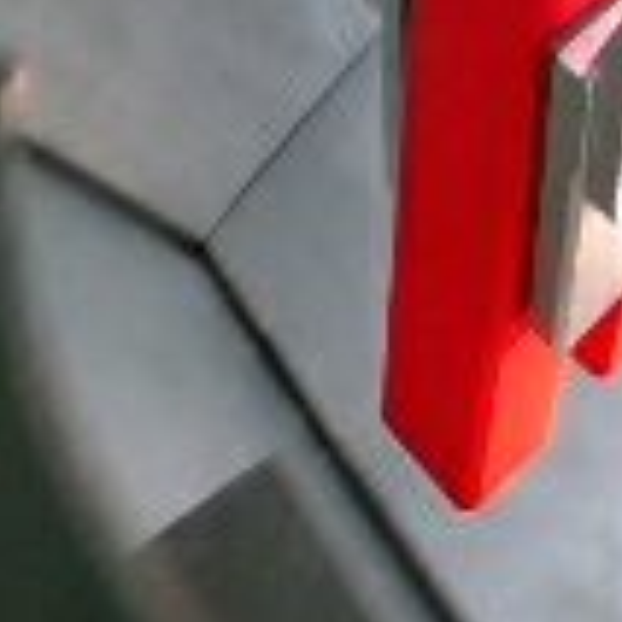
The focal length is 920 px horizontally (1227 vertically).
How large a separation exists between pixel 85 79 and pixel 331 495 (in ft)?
0.577

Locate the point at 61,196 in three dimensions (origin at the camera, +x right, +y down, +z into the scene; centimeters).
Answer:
(-10.2, -3.5, 40.4)

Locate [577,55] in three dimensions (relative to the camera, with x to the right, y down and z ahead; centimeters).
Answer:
(3.3, -2.4, 11.2)

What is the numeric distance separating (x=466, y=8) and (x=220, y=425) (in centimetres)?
23.9

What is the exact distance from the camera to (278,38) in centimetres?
52.1

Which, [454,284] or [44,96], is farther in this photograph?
[44,96]

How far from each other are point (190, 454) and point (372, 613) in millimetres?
112

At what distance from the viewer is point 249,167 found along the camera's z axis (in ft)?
1.626

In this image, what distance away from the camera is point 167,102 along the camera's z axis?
457 mm

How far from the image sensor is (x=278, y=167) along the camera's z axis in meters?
0.504

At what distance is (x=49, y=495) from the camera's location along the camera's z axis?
4.90 inches

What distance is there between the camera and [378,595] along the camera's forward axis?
33.0cm

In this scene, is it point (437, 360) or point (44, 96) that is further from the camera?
point (44, 96)

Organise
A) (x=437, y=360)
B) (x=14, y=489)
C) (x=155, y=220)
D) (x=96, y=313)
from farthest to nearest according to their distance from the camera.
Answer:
1. (x=155, y=220)
2. (x=96, y=313)
3. (x=437, y=360)
4. (x=14, y=489)

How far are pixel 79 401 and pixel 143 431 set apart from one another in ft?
0.076

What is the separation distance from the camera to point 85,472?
0.411ft

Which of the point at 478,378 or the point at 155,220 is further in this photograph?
the point at 155,220

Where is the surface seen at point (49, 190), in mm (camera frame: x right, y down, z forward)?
(-105, -36, 399)

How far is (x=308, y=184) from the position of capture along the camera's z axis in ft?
1.618

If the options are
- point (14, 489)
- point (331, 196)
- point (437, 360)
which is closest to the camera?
point (14, 489)

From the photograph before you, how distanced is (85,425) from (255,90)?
0.838 ft

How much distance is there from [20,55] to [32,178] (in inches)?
1.52

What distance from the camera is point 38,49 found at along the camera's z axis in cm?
40.8
